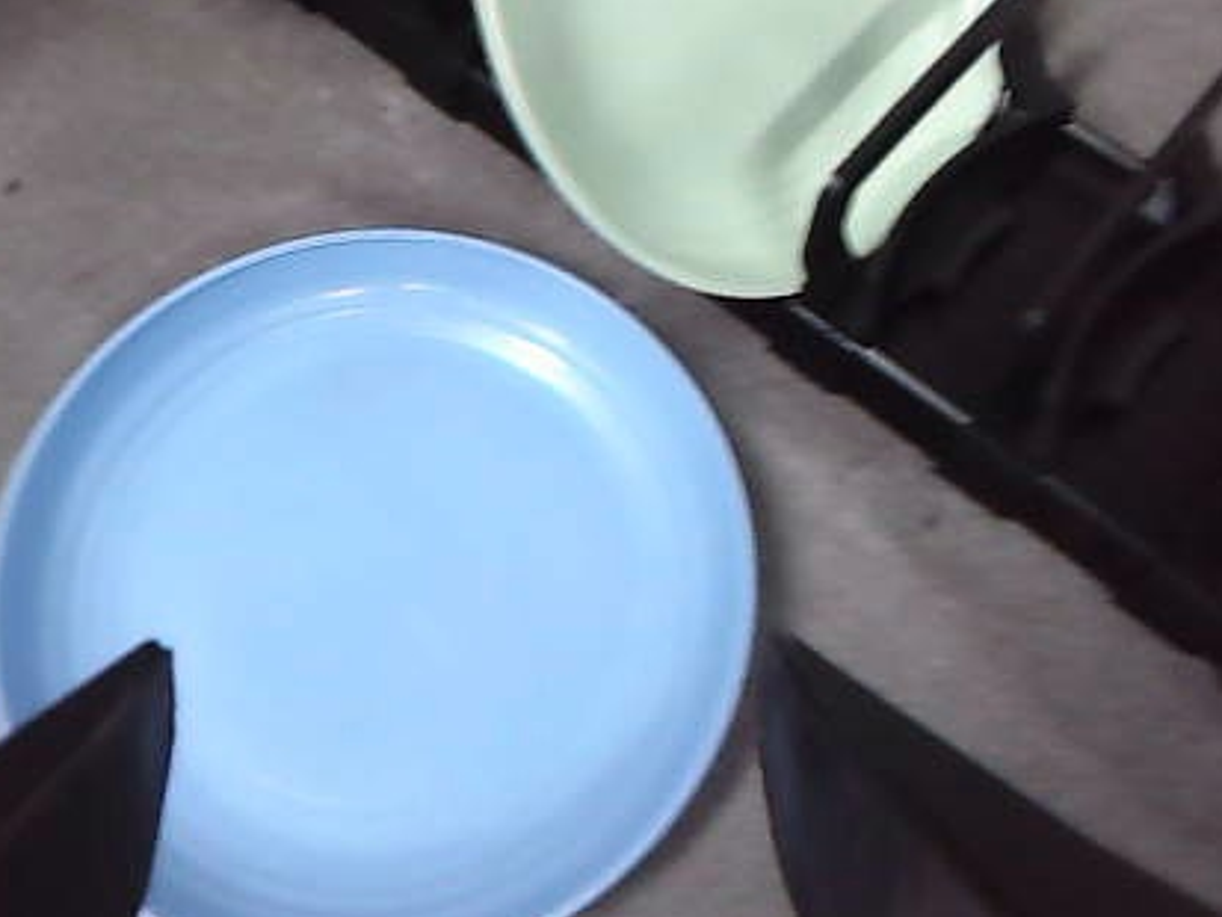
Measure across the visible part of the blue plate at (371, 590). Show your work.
Physical span ≈ 19.6 cm
Edges: (154, 305), (599, 895)
Apparent span = √((599 - 154)² + (895 - 305)²) = 739 px
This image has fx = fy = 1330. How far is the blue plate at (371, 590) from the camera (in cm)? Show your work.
Distance from the camera = focal length · physical span / apparent span = 1330 · 19.6 / 739 = 35.3 cm
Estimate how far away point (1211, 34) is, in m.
0.440
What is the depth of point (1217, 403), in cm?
37.6
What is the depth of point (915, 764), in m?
0.094
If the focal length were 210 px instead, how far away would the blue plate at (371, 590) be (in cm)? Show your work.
Distance from the camera = focal length · physical span / apparent span = 210 · 19.6 / 739 = 5.6 cm
